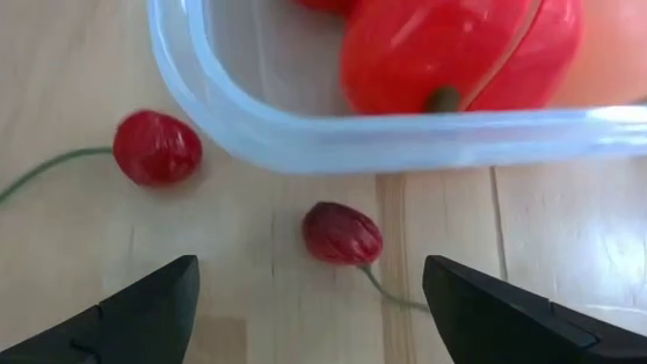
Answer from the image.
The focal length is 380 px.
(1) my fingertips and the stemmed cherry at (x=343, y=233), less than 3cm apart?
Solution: yep
